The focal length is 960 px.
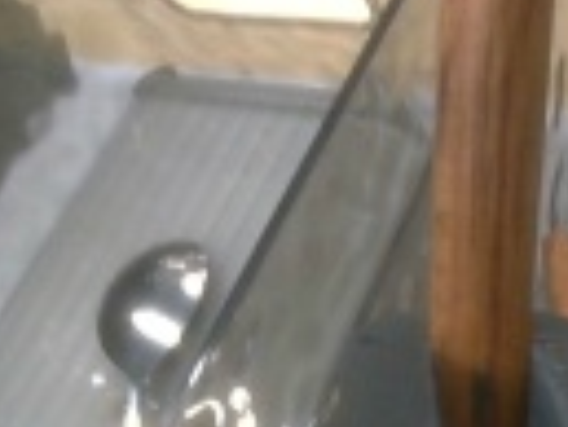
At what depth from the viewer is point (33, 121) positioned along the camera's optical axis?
1.130ft

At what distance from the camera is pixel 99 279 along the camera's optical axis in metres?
0.329

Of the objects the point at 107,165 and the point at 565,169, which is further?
the point at 107,165

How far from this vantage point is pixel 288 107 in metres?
0.339

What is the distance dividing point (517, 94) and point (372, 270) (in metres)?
0.158

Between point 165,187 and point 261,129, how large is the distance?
0.039 metres

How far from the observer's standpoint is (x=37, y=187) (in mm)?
348

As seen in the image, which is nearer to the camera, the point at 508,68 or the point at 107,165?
the point at 508,68

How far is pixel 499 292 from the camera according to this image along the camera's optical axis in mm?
85

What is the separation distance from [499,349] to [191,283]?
228mm

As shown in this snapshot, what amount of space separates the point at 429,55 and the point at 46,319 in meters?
0.161

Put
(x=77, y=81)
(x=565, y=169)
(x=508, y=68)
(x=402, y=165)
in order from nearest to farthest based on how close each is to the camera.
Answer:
(x=508, y=68) < (x=402, y=165) < (x=565, y=169) < (x=77, y=81)

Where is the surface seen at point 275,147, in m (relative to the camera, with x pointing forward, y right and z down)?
(0.331, -0.002, -0.022)

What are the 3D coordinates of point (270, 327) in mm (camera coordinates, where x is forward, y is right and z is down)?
(206, -2, 25)

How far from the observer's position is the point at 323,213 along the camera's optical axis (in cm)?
21.6

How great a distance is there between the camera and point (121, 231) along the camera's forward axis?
33.8 cm

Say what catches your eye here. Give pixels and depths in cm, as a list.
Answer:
- wooden stick (495, 129): 8.2 cm

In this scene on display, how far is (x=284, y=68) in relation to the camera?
340mm
